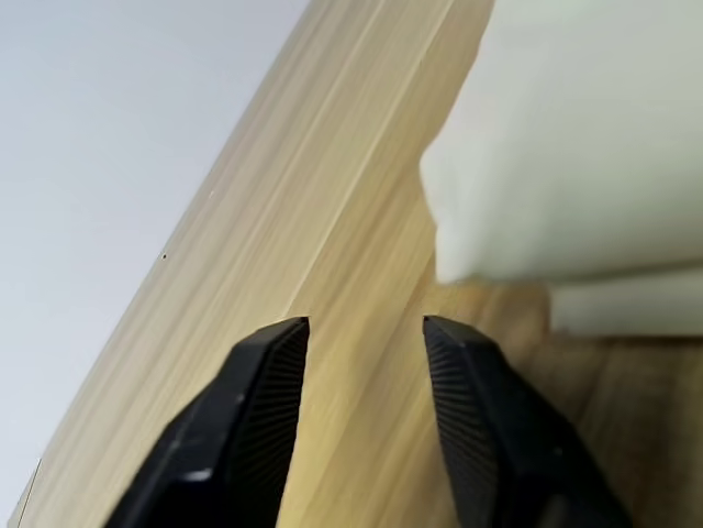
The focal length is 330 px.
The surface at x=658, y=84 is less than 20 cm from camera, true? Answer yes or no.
Yes.
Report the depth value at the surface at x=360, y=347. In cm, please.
13.5 cm.
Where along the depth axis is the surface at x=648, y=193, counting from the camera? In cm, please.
6.9 cm.
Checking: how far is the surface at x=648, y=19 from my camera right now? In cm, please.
7.0 cm.
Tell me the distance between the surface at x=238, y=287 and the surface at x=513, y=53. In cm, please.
19.5 cm.
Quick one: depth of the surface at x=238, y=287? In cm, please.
22.8 cm.
